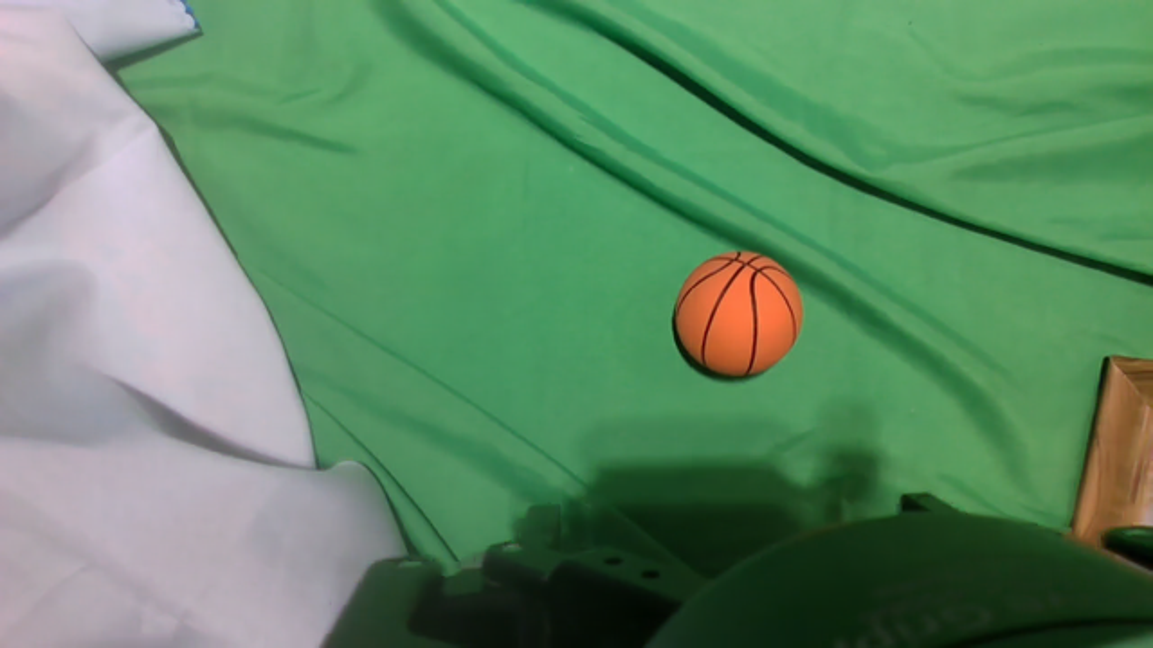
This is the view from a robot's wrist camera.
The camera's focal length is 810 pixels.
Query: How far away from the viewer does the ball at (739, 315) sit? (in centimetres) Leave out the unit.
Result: 36.9
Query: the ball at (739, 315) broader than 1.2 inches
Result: Yep
